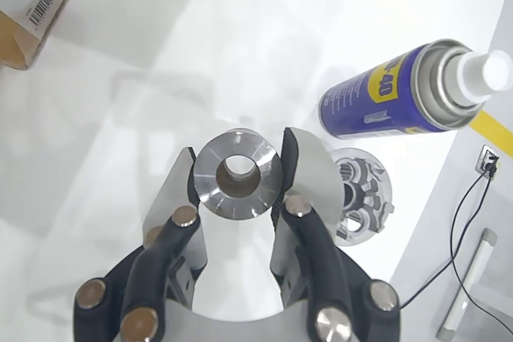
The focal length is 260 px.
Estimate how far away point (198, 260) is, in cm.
8.9
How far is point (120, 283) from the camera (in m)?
0.07
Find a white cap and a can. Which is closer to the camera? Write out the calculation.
White cap: pixel (475, 76), depth ≈ 9.9 cm
Can: pixel (403, 95), depth ≈ 12.1 cm
Compare the depths: 9.9 < 12.1
Answer: white cap
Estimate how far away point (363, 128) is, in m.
0.16
